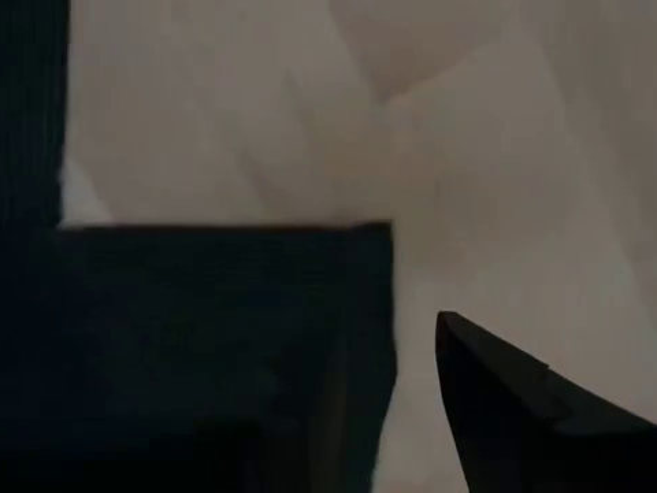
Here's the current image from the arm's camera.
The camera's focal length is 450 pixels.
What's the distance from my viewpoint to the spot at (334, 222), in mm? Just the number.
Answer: 134
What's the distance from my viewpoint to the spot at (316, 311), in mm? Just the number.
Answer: 142
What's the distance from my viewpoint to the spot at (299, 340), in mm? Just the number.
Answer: 145
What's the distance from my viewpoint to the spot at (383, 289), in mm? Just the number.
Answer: 138
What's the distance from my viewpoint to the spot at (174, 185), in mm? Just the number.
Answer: 137
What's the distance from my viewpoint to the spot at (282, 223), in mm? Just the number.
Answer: 136
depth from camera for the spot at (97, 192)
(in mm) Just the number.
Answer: 139
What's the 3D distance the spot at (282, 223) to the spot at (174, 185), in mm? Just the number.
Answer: 35
